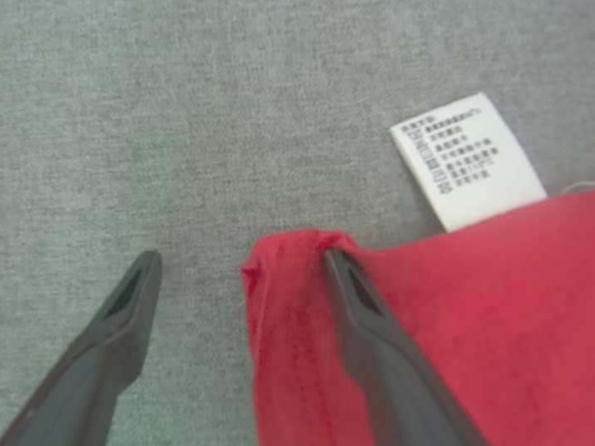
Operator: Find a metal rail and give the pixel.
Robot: There isn't a metal rail in this view.
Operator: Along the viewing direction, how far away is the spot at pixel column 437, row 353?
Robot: 105 mm, roughly.
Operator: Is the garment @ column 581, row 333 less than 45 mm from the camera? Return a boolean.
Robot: False
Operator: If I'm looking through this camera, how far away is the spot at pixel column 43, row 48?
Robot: Roughly 109 mm from the viewpoint.
